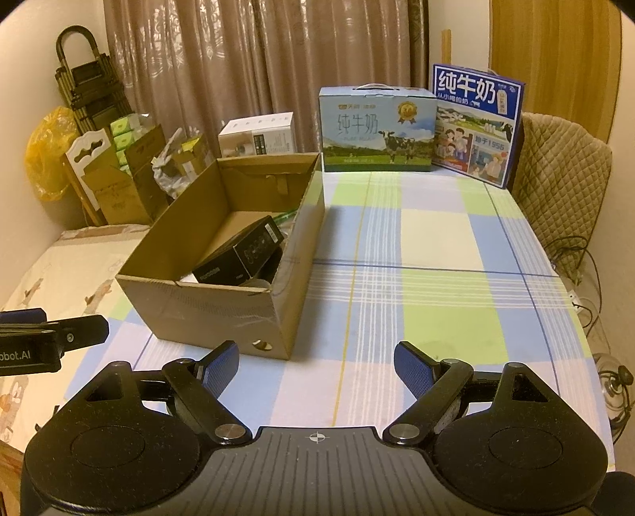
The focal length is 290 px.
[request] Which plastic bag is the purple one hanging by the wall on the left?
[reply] No purple bag; it's yellow.
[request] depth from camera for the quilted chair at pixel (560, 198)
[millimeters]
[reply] 661 mm
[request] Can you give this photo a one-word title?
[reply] Unpacking
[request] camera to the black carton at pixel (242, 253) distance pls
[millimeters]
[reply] 333 mm
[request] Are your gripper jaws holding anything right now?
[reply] No, they're empty.
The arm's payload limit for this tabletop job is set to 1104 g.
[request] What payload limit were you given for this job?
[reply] 1104 g
